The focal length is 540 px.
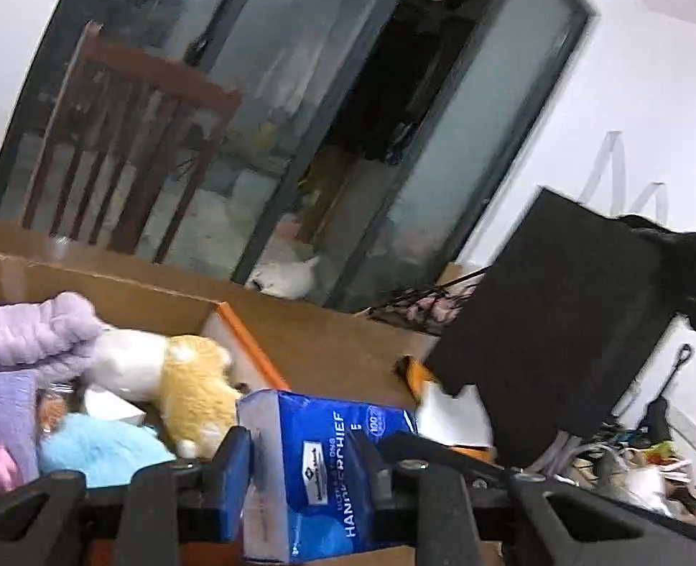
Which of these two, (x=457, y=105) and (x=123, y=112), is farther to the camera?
(x=457, y=105)

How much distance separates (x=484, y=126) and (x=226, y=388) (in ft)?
8.386

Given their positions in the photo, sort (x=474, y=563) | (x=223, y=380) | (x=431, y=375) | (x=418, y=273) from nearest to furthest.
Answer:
(x=474, y=563) < (x=223, y=380) < (x=431, y=375) < (x=418, y=273)

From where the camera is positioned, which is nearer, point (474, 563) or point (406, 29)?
point (474, 563)

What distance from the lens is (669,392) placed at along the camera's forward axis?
7.228 ft

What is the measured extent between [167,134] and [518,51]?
2.013 m

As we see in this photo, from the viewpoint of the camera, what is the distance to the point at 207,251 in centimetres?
231.5

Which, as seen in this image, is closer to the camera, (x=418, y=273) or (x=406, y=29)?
(x=406, y=29)

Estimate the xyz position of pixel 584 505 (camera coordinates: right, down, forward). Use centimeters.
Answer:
(4.4, 4.0, 8.5)

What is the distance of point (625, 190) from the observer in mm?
2602

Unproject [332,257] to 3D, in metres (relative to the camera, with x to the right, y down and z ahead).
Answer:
(-0.078, -0.136, 2.814)

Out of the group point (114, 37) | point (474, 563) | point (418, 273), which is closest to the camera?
point (474, 563)

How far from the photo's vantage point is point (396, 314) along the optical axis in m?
2.409

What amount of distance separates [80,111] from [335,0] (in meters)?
1.322

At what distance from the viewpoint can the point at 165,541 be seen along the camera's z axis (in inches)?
2.77

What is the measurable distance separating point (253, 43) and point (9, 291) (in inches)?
73.26

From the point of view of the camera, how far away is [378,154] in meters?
2.684

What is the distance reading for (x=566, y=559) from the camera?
6.5cm

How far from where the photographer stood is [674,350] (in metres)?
2.222

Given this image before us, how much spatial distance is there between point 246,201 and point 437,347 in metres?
1.675

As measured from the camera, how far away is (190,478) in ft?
0.323

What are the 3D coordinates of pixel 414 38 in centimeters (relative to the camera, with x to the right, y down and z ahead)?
(35.0, -121.7, 247.8)

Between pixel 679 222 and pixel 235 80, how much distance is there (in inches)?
86.95
